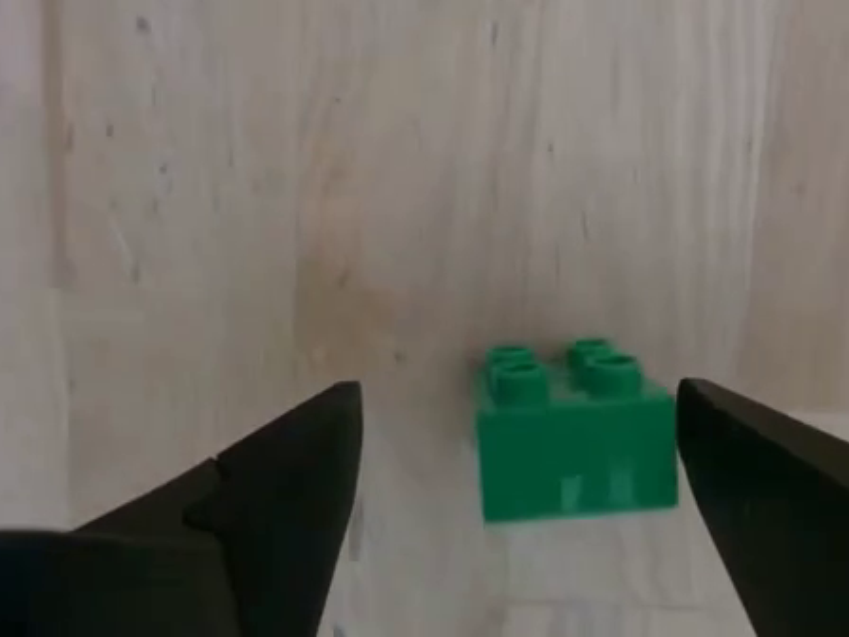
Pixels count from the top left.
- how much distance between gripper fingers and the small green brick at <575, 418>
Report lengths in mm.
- 15 mm
